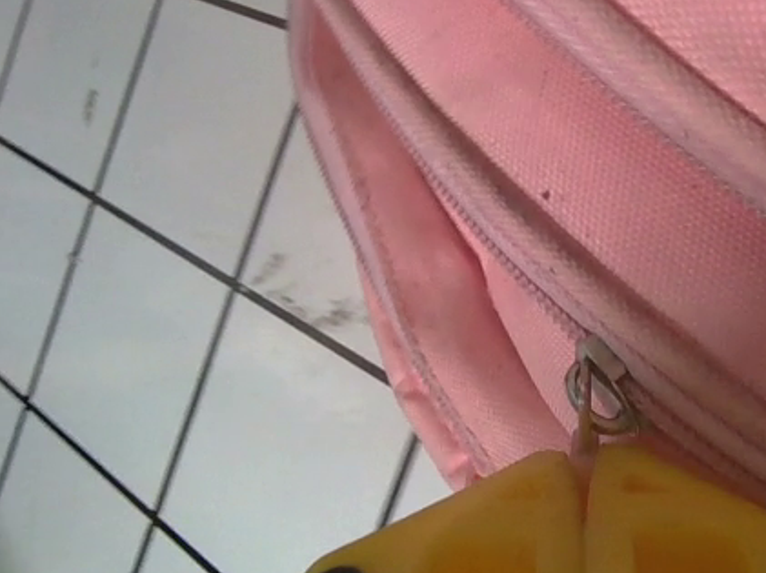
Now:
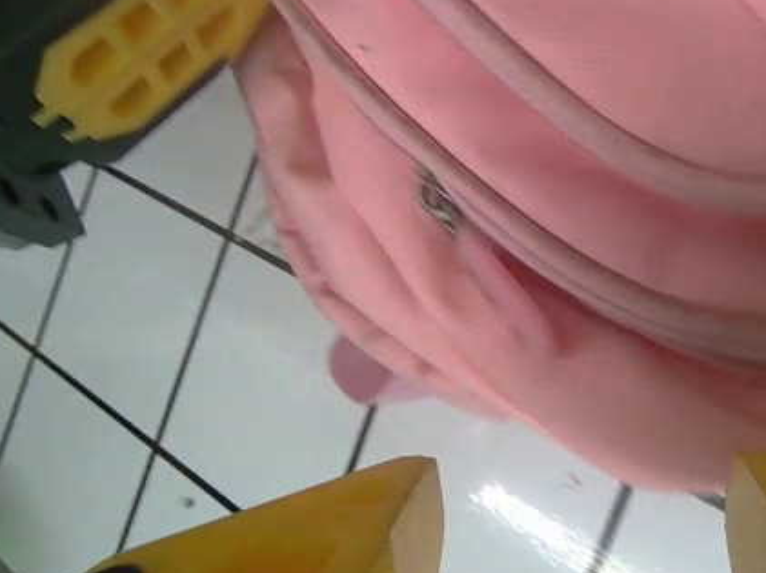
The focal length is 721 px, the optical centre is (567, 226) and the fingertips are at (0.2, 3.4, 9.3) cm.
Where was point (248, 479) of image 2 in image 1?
[254, 555]
